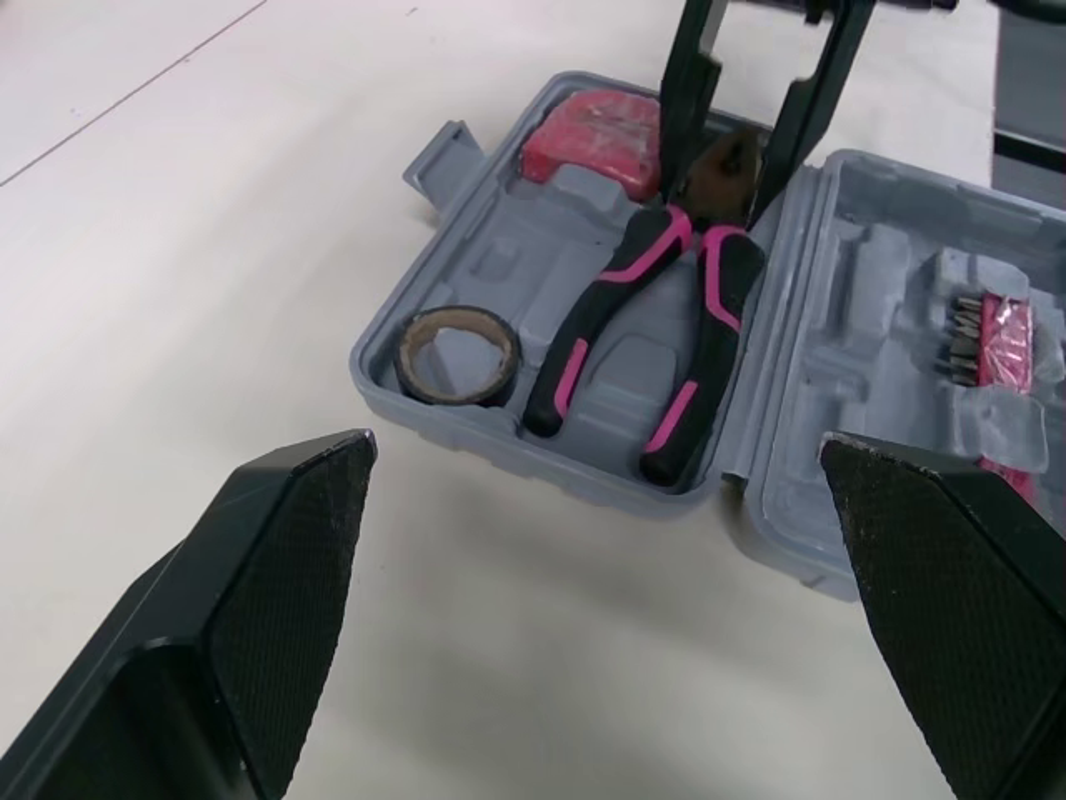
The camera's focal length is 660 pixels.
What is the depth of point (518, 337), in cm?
22.7
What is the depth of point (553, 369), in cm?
21.2
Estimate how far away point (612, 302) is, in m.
0.226
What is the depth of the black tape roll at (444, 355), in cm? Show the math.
True size ~ 4.1 cm
Opposite edges: (395, 355), (518, 355)
Apparent size = 518 - 395 = 123 px
Distance from the camera = focal length * true size / apparent size = 660 * 4.1 / 123 = 22.0 cm
